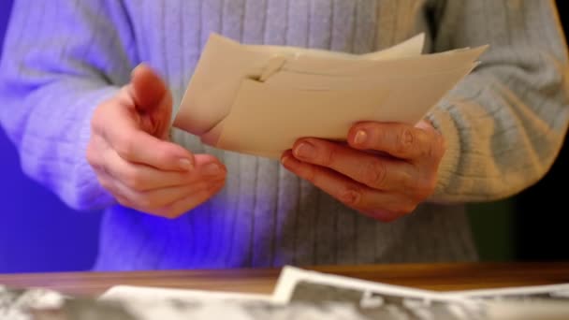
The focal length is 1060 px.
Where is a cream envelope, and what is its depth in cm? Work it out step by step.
Location: (309, 92)
Endpoints: (180, 109), (474, 64)
Size in pixels = √((474 − 180)² + (109 − 64)²) = 297 px
True size ≈ 16.5 cm
Distance = focal length × true size ÷ size in pixels = 1060 × 16.5 ÷ 297 = 58.9 cm
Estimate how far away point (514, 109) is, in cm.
75.7
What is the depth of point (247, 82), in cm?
56.8
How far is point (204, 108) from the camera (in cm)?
59.5
